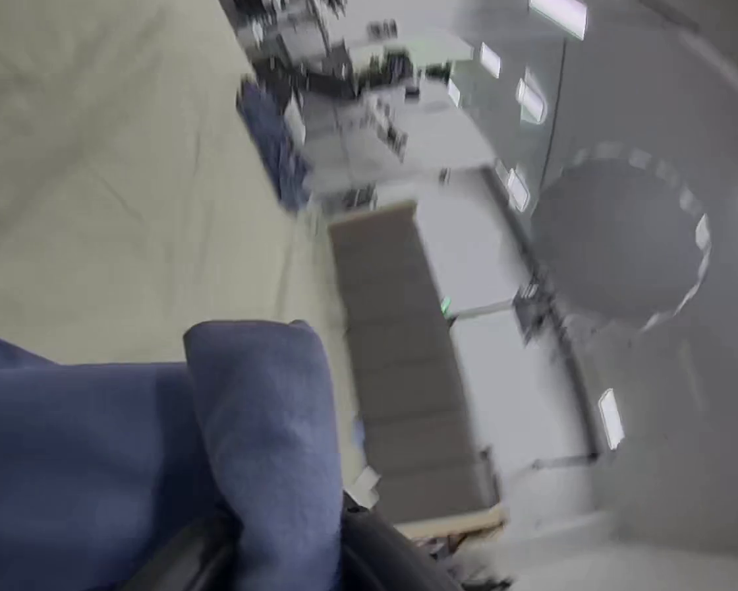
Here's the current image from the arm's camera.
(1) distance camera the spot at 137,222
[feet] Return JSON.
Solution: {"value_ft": 0.9}
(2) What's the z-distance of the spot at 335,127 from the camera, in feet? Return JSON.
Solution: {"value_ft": 11.8}
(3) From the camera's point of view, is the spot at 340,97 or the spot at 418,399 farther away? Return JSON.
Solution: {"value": "spot at 340,97"}
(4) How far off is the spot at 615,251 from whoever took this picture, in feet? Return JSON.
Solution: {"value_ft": 4.7}
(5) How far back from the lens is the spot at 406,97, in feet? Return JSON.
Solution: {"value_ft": 8.2}
